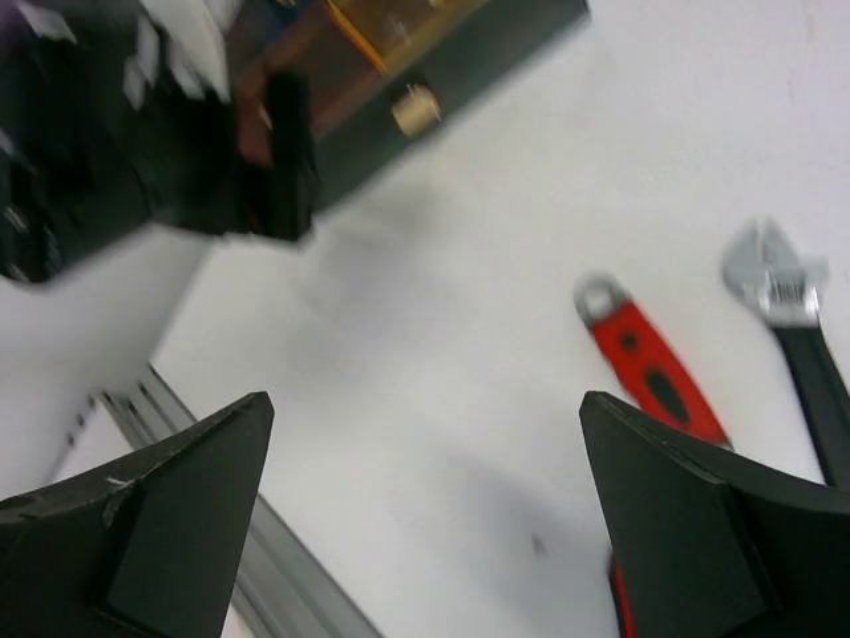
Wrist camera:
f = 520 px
Operator: Suppose something hits the red-handled adjustable wrench at (654, 374) on the side next to the black-handled adjustable wrench at (817, 379). Does the red-handled adjustable wrench at (654, 374) move left or right in the image?
Robot: left
Operator: To stack the black-handled adjustable wrench at (817, 379) on top of the red-handled adjustable wrench at (654, 374), which way across the picture must the black-handled adjustable wrench at (817, 379) be moved, right or left?
Robot: left
